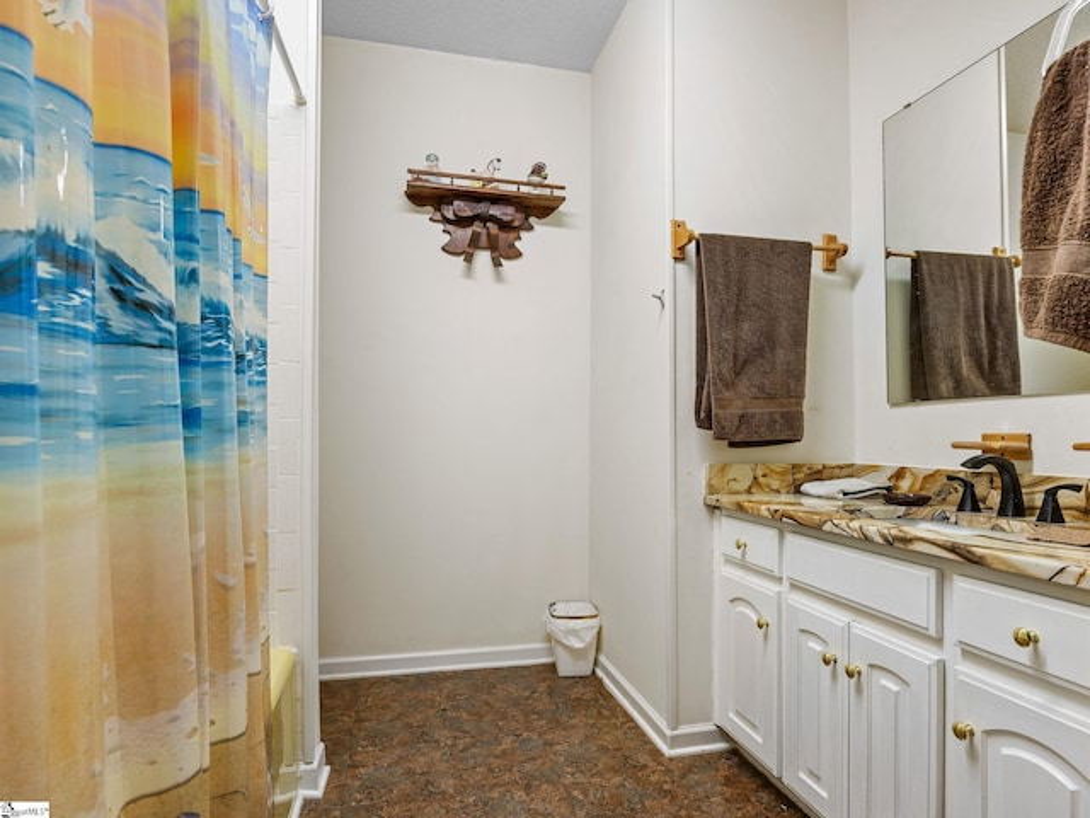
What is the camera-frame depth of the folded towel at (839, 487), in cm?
179.0
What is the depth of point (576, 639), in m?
2.51
